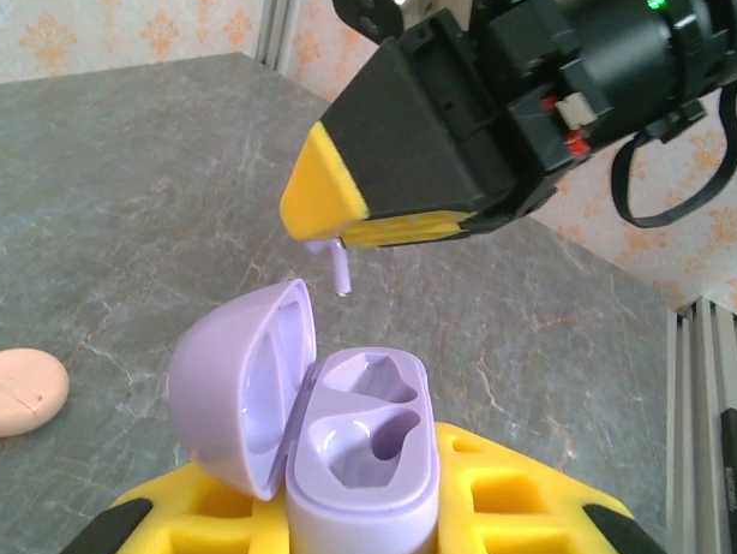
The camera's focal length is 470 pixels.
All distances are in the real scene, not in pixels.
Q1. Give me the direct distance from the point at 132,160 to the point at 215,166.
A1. approximately 7.7cm

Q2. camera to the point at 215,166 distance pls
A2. approximately 47.9cm

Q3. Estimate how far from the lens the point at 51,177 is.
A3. approximately 39.0cm

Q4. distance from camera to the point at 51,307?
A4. approximately 30.1cm

